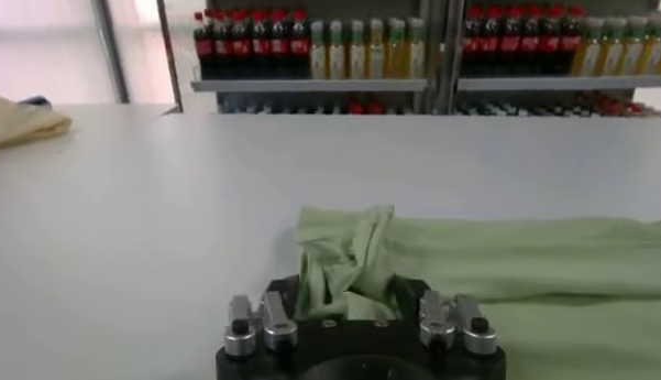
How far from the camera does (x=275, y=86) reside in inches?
51.62

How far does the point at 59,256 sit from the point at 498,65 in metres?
1.43

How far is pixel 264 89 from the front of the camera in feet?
4.33

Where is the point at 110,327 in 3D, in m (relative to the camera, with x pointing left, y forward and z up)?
(0.130, 0.209, -0.081)

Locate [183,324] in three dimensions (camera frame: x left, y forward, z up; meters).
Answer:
(0.088, 0.212, -0.080)

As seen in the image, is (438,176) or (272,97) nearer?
(438,176)

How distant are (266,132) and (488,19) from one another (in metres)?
1.10

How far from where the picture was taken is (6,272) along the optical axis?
0.830 feet

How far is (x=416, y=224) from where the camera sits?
11.39 inches

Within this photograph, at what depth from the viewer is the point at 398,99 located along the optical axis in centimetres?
152.2

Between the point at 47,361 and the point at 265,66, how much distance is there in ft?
4.10

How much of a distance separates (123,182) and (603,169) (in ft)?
1.76

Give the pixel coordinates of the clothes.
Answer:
(353, 256)

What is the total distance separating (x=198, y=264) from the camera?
26.1 cm

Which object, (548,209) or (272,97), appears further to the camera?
(272,97)

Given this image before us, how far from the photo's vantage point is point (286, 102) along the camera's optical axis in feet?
5.14

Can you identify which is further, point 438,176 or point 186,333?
point 438,176

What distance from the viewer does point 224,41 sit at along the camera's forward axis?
49.71 inches
